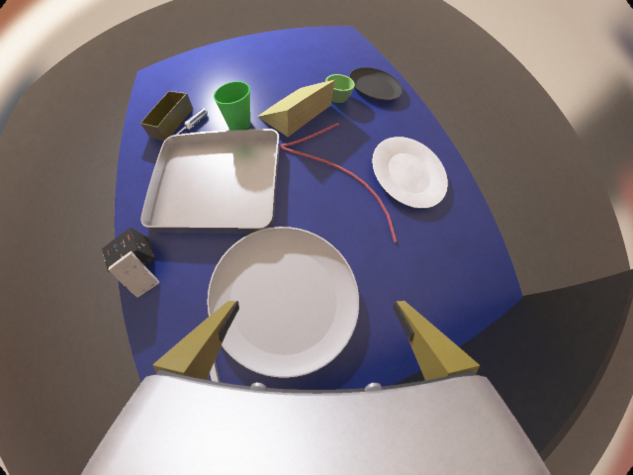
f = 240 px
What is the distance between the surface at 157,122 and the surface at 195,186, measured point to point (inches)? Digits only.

9.9

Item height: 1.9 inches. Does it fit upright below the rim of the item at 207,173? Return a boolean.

false

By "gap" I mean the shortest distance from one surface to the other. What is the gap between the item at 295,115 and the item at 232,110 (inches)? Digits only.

0.7

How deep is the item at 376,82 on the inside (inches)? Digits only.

0.7

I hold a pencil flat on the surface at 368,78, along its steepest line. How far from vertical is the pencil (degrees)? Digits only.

87

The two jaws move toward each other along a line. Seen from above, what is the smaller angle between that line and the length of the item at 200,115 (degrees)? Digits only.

53

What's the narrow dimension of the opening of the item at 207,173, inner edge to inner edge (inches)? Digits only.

8.3

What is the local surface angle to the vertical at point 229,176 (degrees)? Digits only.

90

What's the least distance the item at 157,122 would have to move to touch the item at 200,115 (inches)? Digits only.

0.8

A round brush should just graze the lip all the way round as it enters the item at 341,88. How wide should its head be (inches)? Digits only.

2.5

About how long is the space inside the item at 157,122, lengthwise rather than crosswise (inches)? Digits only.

4.4

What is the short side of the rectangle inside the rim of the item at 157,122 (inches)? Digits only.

2.5

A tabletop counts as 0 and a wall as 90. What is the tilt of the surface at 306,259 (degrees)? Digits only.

1

